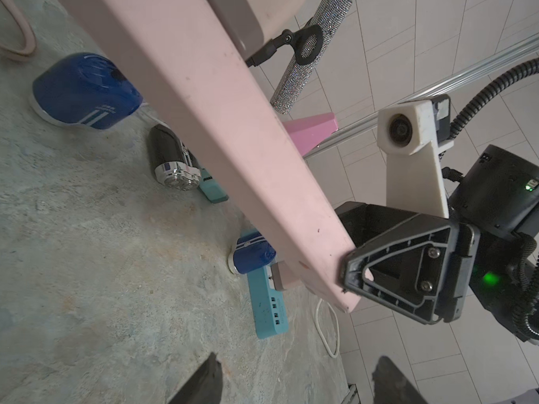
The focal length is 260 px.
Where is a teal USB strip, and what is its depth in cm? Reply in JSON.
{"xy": [272, 315], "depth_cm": 38.5}
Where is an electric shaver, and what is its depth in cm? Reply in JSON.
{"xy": [173, 164], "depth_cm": 29.6}
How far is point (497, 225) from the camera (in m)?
0.23
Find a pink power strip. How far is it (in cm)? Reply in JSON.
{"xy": [217, 130], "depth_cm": 9.8}
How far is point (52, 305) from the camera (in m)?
0.17
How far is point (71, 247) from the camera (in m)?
0.20
